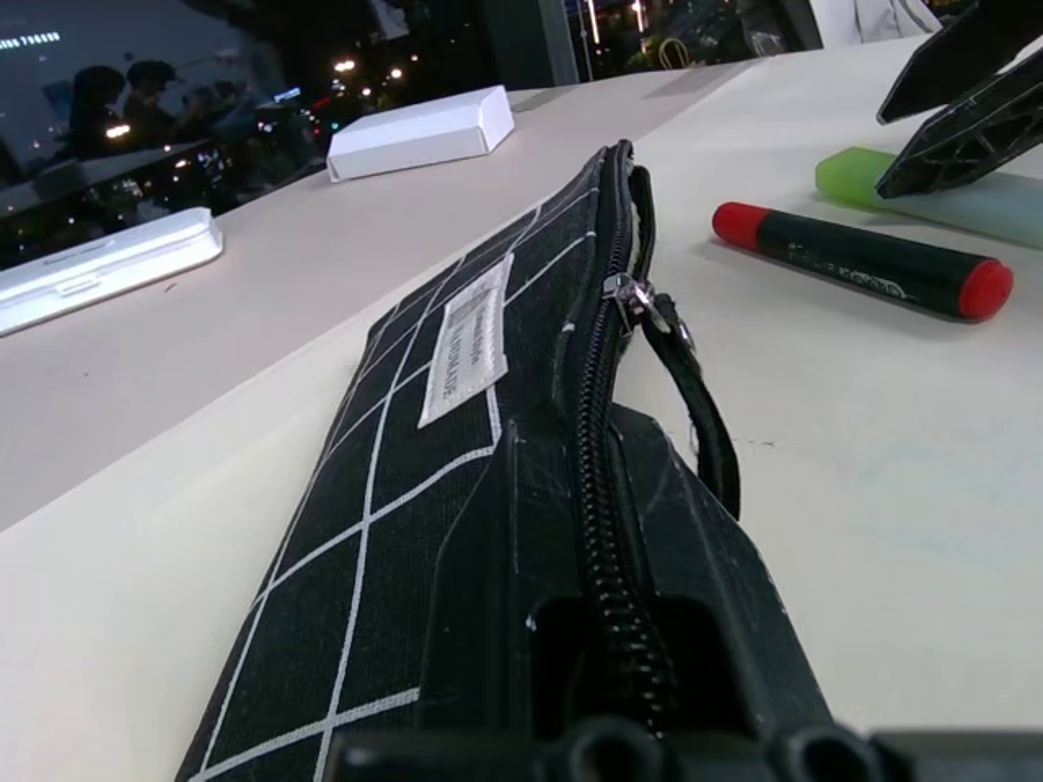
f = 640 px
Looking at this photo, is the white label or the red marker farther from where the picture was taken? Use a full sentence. Between the white label and the red marker, the one lying at greater depth is the red marker.
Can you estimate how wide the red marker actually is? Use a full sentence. The red marker has a width of 1.8 centimetres.
